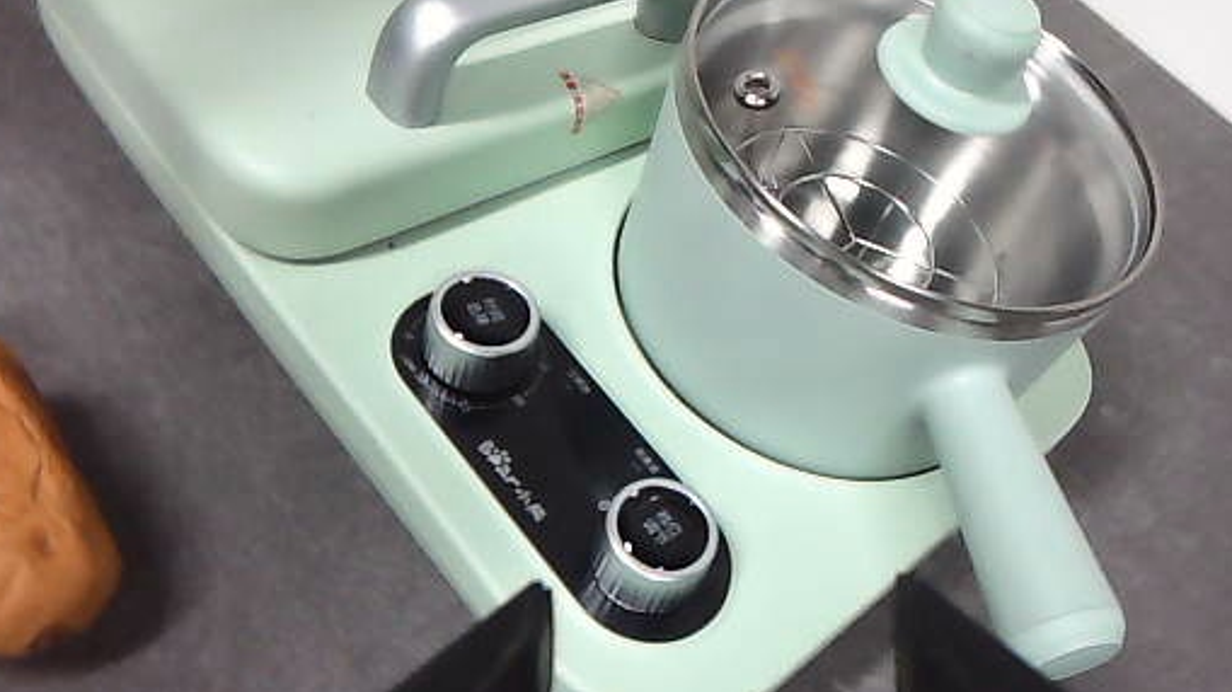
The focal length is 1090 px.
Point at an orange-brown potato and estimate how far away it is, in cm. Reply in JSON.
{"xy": [27, 564], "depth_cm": 28.3}
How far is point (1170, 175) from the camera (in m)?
0.640
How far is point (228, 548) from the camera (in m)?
0.343
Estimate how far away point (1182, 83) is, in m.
0.710
